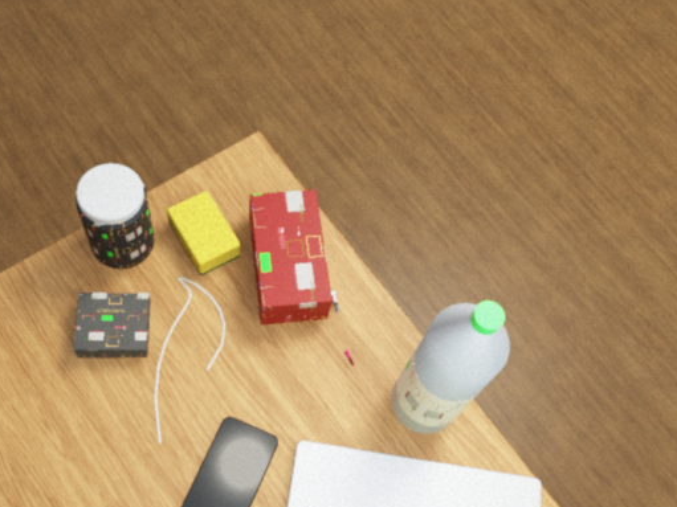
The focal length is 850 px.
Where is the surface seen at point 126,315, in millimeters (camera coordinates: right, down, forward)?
(-269, 79, 1077)

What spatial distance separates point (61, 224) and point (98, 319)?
984 mm

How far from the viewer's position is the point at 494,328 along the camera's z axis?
0.823 meters

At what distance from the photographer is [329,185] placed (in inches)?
82.96

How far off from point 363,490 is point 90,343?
1.260 ft

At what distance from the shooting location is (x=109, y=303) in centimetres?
108.1

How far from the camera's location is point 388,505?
1034 millimetres

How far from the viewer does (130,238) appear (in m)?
1.063

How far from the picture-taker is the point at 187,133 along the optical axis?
212.5 cm

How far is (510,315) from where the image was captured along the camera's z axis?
2013 millimetres

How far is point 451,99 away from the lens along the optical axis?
2.263 metres

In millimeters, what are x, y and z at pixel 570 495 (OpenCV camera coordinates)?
(506, 529, 1846)

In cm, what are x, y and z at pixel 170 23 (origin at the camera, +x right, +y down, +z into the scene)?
(-44.9, -61.5, 226.4)

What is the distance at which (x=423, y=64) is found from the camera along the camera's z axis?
230.3 cm
